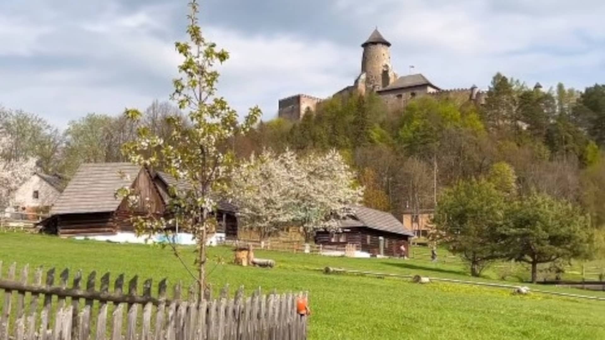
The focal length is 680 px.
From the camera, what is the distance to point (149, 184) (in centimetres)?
4922

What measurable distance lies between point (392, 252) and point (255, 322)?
185 ft

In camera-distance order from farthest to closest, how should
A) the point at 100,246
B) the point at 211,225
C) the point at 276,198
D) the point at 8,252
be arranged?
the point at 276,198
the point at 100,246
the point at 8,252
the point at 211,225

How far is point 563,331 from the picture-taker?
56.9 ft

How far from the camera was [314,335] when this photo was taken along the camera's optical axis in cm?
1343

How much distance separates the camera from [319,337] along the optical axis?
13242mm

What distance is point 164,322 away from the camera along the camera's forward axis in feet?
24.8

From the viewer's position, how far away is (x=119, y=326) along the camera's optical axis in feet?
23.8

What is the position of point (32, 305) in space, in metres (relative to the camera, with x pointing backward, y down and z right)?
(-9.88, 1.96, -3.90)

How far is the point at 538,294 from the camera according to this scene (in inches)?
1211

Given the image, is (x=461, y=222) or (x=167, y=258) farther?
(x=461, y=222)

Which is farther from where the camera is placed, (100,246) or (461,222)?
(461,222)

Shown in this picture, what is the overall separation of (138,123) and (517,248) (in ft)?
118

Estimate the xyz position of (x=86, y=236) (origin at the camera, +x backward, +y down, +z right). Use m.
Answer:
(-47.78, 4.64, -15.13)

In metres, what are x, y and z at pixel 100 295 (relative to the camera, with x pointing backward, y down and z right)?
(-9.15, 1.68, -2.71)

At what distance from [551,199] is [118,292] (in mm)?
44850

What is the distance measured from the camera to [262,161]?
33.4 feet

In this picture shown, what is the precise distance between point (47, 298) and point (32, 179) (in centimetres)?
7533

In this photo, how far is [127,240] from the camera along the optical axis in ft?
158

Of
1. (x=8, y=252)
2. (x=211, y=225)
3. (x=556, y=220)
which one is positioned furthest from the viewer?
(x=556, y=220)

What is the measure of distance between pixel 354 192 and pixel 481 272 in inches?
757

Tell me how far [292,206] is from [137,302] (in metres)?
52.0

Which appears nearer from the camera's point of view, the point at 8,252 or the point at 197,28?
the point at 197,28
